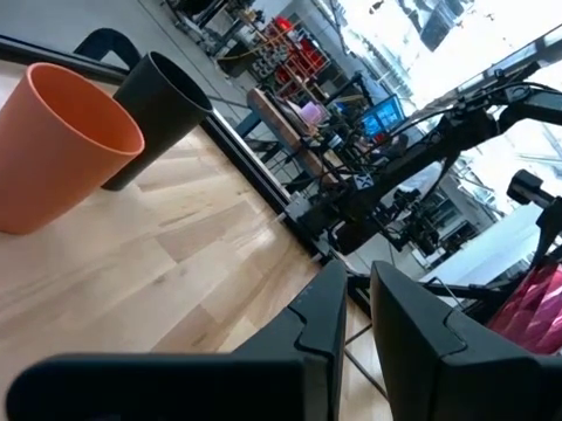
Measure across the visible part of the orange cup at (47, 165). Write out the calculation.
Actual size ≈ 11.7 cm
Edges: (4, 231), (98, 88)
Size in pixels = √((98 − 4)² + (231 − 88)²) = 171 px
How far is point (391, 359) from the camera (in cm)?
8.4
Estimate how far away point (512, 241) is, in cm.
368.5
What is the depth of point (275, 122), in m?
1.74
